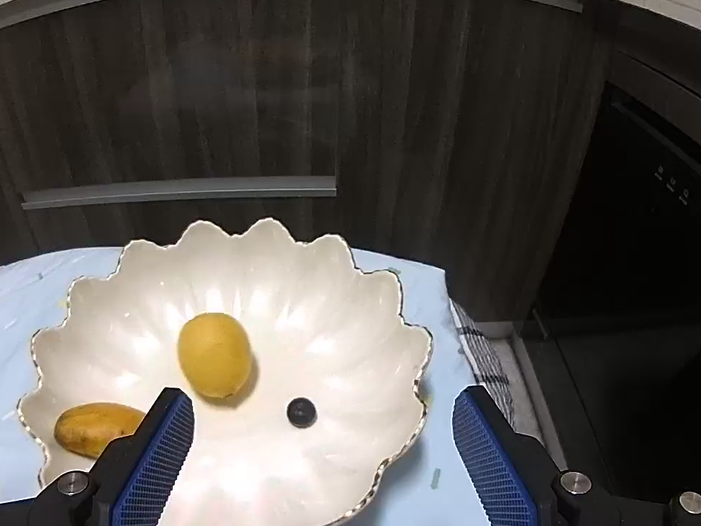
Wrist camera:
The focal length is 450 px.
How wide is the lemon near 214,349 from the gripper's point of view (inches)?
About 2.1 in.
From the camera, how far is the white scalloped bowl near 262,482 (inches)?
About 10.7 in.
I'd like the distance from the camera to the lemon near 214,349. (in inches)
About 11.9 in.
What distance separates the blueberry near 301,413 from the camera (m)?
About 0.301 m.
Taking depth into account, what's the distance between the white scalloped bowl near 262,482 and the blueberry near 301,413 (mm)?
About 56 mm.
